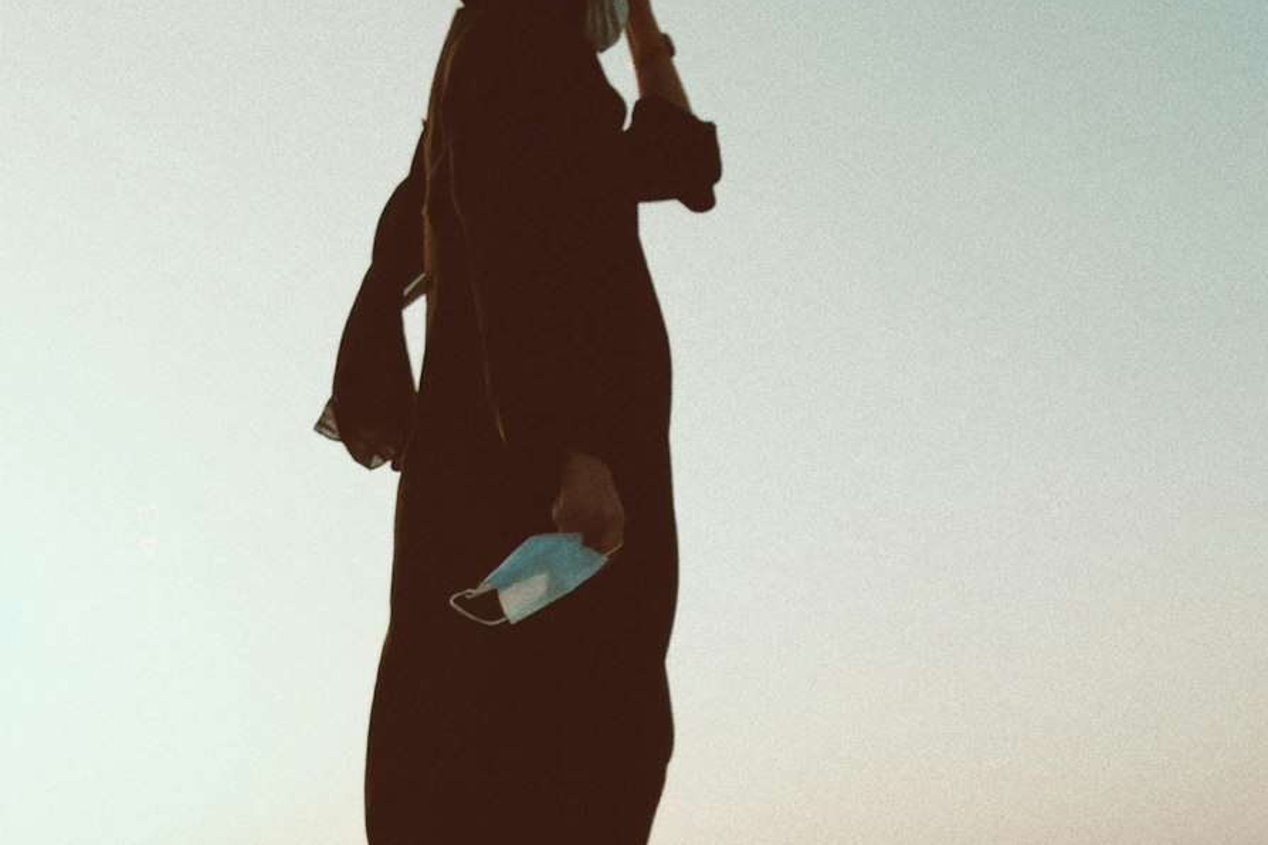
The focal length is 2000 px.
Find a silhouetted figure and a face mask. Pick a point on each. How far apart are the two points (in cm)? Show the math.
Silhouetted figure: pixel (502, 469), depth ≈ 271.0 cm
Face mask: pixel (531, 580), depth ≈ 247.1 cm
Difference across the image ≈ 17.4 cm
Depth difference = 271.0 - 247.1 = 23.9 cm
Straight-line distance = sqrt(difference across the image^2 + depth difference^2) = sqrt(17.4^2 + 23.9^2) = 29.6 cm
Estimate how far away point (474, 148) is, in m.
2.680
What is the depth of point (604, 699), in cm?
271.9
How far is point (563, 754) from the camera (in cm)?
267.9
